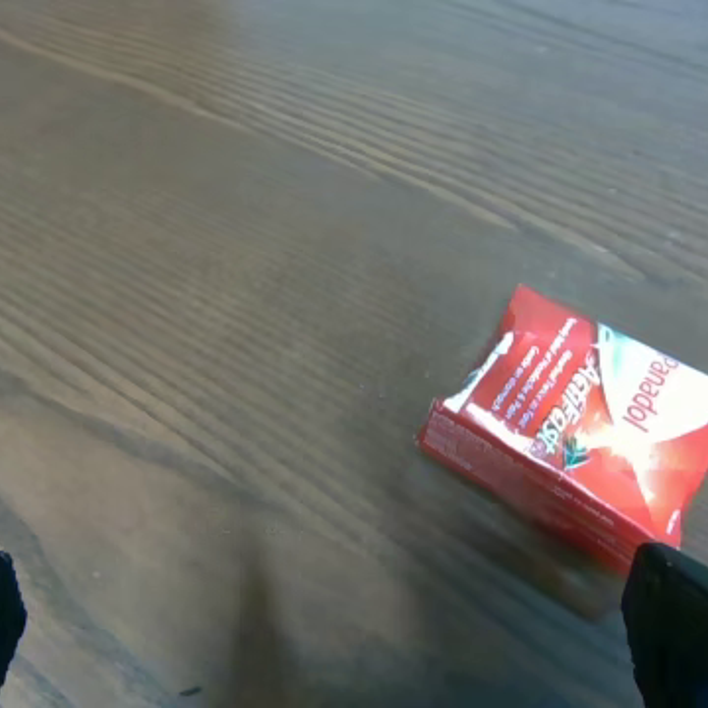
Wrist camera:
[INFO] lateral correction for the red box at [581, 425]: Right
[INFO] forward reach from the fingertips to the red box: 4 inches
